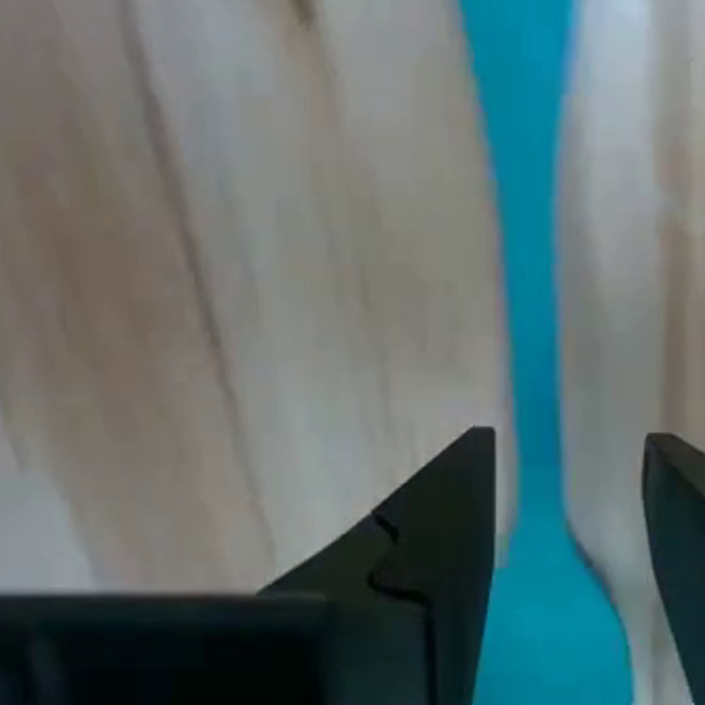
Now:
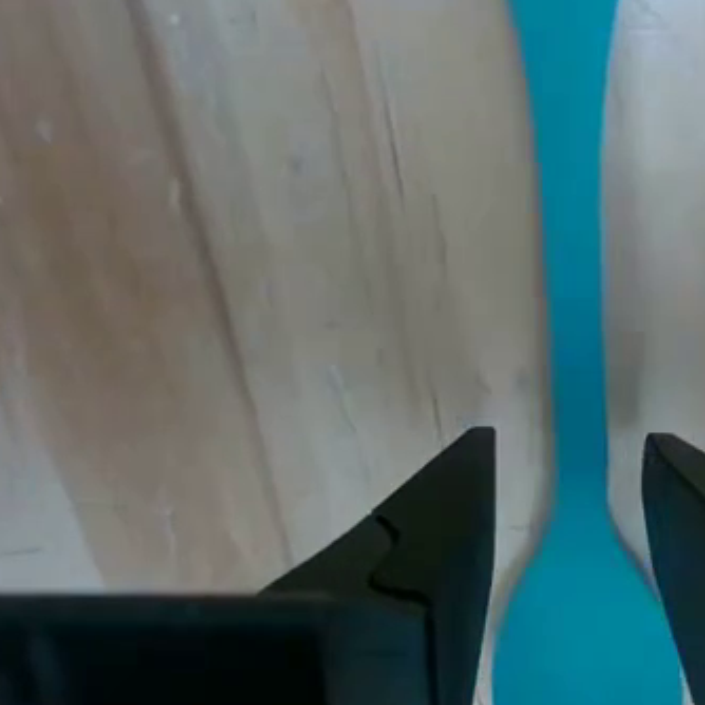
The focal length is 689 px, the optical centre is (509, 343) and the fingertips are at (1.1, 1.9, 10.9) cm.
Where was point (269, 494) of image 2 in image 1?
[255, 508]
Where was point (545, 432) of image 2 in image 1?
[508, 445]
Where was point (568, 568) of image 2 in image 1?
[529, 573]
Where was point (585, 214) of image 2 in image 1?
[542, 255]
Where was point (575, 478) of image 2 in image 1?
[534, 485]
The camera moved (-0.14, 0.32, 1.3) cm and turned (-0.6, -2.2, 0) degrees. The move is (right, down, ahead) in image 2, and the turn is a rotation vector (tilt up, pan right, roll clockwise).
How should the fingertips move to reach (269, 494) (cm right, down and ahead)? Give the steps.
In image 1: (255, 508)
Lens distortion: small
Corrected for the turn = (255, 508) rotated by (0.6, 2.2, 0) degrees = (285, 498)
Disparity in x = 285 - 269 = 16 px
Pixels from centre = 285 - 509 = -224 px
Depth = (focal length × move right - pixels from centre × move ahead) / disparity = (689 × (-0.14) - (-224) × 1.3) / 16 = (-96.46 - (-291.2)) / 16 = 194.74 / 16 = 12.2 cm
Right of the camera = (x - centre x) × depth / focal length = (269 - 509) × 12.2 / 689 = -4.2 cm
Down from the camera = (y - centre y) × depth / focal length = (494 - 343) × 12.2 / 689 = 2.7 cm
Offset = (right, down, depth) - fingertips = (-4.2, 2.7, 12.2) - (1.1, 1.9, 10.9) = (-5.3, 0.8, 1.3) cm
Between the fingers? no
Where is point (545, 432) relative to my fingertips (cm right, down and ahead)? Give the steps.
In image 1: (508, 445)
Lens distortion: small, but there's too little parallax to triangulate reliably
Depth ≈ 11.8 cm
Right of the camera = (x - centre x) × depth / focal length = (545 - 509) × 11.8 / 689 = 0.6 cm
Down from the camera = (y - centre y) × depth / focal length = (432 - 343) × 11.8 / 689 = 1.5 cm
Offset = (right, down, depth) - fingertips = (0.6, 1.5, 11.8) - (1.1, 1.9, 10.9) = (-0.5, -0.4, 0.9) cm
Between the fingers? maybe
